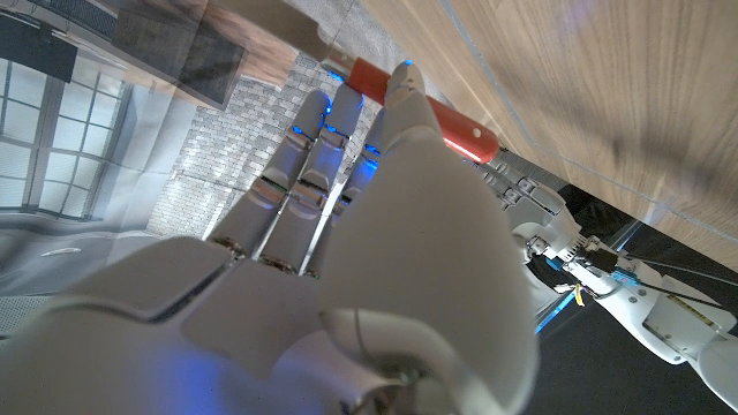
(1) The spot at x=646, y=394 or the spot at x=419, y=20, farther from camera?
Solution: spot at x=646, y=394
(2) What's the distance from my viewpoint to the spot at x=233, y=61, in cm? Roughly is fine.
Solution: 49
(3) the depth at the spot at x=586, y=266, in cm? Roughly is fine.
Solution: 36
(4) The spot at x=519, y=45 and the spot at x=235, y=137: which of them is farther from the lens?
Solution: spot at x=235, y=137
(5) What's the distance from my viewpoint to the spot at x=581, y=338, in cm? Roughly is fine.
Solution: 139
(6) Could you tell me how far apart the spot at x=419, y=20 and the spot at x=586, y=266 really are, in cm? Roughly is fine.
Solution: 43
